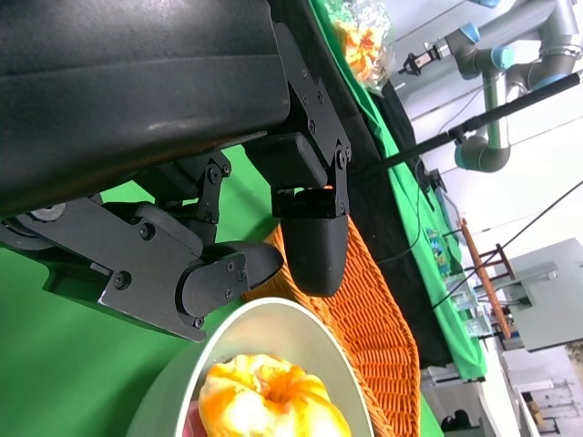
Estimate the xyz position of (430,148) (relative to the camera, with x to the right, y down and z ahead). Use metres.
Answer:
(0.286, -0.152, 0.770)

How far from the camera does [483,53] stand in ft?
3.787

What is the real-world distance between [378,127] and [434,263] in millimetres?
384

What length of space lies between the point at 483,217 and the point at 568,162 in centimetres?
44.5

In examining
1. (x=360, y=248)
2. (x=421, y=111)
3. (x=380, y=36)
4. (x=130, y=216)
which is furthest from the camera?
(x=421, y=111)

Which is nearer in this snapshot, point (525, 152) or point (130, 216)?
point (130, 216)

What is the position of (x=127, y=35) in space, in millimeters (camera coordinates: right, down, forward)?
(-31, -33, 63)

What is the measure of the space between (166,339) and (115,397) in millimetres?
53

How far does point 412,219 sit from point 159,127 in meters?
0.874

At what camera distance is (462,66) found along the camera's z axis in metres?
1.207

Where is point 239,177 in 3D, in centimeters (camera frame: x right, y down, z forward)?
(-7.0, -5.0, 42.8)

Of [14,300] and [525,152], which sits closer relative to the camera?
[14,300]

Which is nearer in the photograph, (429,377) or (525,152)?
(429,377)

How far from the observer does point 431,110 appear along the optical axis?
1663mm

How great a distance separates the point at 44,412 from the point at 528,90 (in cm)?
166.7

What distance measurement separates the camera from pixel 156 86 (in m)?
0.068

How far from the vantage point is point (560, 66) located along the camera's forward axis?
127.8 cm

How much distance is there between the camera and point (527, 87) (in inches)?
53.51

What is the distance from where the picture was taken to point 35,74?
5.4 cm

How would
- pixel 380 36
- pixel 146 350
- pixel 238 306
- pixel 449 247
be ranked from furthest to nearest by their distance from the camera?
pixel 449 247
pixel 380 36
pixel 238 306
pixel 146 350

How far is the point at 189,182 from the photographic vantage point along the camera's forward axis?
151 mm

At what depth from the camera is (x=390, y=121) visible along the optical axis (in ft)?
3.393

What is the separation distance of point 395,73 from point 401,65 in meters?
0.127
